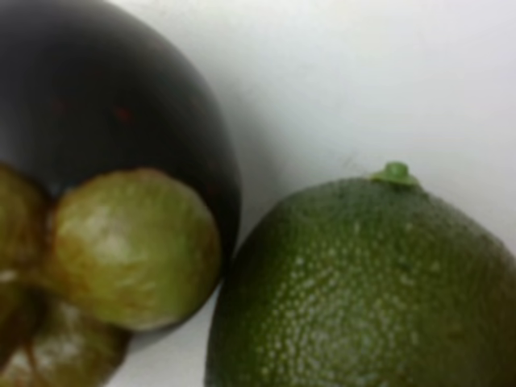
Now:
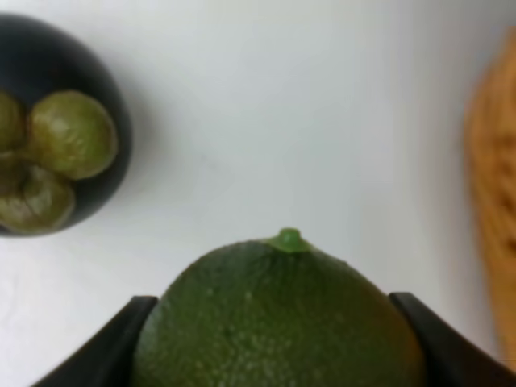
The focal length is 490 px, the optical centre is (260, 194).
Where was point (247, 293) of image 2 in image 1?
moved
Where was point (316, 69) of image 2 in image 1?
out of view
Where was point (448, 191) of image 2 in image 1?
out of view
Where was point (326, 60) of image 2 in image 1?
out of view
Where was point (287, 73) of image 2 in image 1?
out of view
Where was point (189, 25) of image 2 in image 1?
out of view
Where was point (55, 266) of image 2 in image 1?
hidden
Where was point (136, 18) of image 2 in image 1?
out of view
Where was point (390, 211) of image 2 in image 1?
out of view
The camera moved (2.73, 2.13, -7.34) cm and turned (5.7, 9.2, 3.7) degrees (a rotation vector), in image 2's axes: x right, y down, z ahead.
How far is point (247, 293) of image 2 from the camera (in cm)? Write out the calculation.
In image 1: it moved, so can't triangulate
Depth by eye ≈ 8.8 cm
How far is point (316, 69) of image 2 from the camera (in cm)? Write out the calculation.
In image 1: out of view, so can't triangulate
Depth by eye ≈ 19.4 cm
